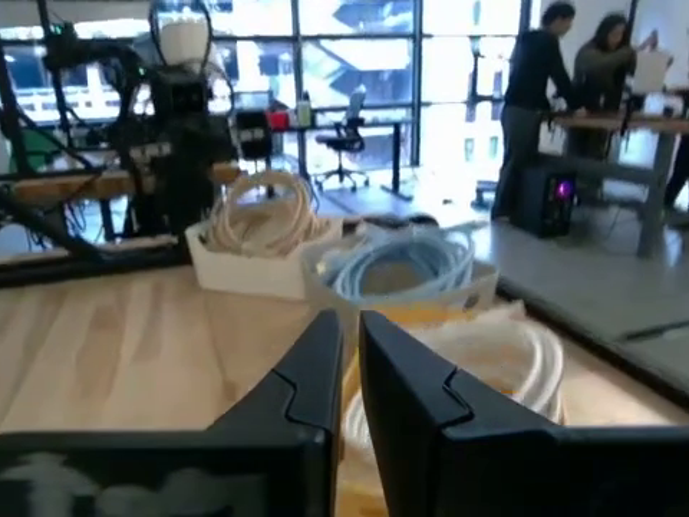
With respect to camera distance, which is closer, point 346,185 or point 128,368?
point 128,368

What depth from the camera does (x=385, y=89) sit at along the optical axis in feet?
14.747

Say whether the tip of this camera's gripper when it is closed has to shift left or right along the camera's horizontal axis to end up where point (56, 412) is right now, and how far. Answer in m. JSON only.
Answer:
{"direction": "left", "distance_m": 0.256}

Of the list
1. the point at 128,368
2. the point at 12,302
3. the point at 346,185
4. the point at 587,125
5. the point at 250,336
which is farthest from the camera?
the point at 346,185

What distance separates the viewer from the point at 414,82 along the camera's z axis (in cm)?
450.6

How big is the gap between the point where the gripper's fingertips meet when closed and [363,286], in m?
0.393

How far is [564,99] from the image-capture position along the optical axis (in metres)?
3.678

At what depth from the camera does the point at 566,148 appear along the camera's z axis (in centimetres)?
371.0

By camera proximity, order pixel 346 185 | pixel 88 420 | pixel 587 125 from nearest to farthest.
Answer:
pixel 88 420
pixel 587 125
pixel 346 185

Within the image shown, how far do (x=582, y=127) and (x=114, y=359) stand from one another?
384.2 cm

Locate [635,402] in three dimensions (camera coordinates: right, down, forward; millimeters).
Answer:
(242, 121, 403)

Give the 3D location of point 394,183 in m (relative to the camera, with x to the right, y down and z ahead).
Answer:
(0.474, -0.737, 4.594)

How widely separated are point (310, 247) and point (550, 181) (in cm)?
338.0

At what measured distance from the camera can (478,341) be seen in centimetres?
34.2

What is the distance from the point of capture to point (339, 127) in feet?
14.574

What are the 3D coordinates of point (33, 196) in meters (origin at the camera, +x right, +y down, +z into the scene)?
(-1.061, -0.213, 1.513)

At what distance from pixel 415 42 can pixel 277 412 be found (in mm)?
4875

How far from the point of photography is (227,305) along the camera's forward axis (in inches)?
23.22

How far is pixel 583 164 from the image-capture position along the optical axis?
11.253ft

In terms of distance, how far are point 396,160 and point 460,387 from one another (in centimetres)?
466.0

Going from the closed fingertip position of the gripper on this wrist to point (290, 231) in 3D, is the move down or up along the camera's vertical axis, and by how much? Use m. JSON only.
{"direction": "up", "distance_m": 0.053}

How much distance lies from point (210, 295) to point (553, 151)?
3732 millimetres

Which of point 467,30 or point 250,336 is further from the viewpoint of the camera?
point 467,30

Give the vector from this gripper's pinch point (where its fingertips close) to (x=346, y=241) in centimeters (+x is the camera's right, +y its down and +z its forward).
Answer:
(-0.2, -3.9, 47.6)

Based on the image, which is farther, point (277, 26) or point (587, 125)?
point (277, 26)

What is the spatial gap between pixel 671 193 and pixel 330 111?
277.9 cm

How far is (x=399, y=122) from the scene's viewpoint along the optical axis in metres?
4.528
